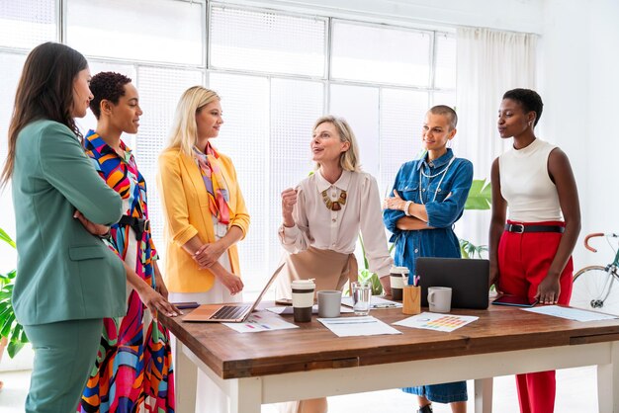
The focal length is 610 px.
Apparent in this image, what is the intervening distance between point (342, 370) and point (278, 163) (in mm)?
3783

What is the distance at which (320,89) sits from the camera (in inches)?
216

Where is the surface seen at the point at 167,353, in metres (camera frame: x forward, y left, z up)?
(2.41, 0.56, -0.58)

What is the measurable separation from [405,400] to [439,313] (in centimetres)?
191

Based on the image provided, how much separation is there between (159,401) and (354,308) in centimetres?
85

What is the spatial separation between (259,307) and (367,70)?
387 cm

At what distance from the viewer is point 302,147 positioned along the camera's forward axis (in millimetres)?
5426

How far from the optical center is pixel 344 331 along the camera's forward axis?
182 centimetres

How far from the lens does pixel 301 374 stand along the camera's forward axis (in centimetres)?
159

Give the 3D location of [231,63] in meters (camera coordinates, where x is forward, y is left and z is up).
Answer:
(5.12, 0.65, 1.20)

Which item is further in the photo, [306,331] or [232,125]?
[232,125]

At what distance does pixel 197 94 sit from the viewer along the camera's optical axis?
2869 millimetres

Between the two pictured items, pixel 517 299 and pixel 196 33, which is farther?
pixel 196 33

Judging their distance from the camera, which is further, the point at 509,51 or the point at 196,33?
the point at 509,51

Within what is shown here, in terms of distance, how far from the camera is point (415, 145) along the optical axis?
19.3 feet

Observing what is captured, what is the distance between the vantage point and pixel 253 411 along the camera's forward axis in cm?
152

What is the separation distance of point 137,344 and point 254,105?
326cm

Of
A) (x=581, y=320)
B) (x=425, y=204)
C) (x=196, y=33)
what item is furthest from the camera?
(x=196, y=33)

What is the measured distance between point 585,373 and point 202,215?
332cm

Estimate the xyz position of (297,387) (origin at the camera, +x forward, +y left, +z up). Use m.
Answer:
(1.59, 0.03, -0.47)

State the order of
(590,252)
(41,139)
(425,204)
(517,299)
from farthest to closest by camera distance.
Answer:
(590,252) → (425,204) → (517,299) → (41,139)

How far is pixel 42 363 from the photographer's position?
1759 millimetres

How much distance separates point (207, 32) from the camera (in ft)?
16.3
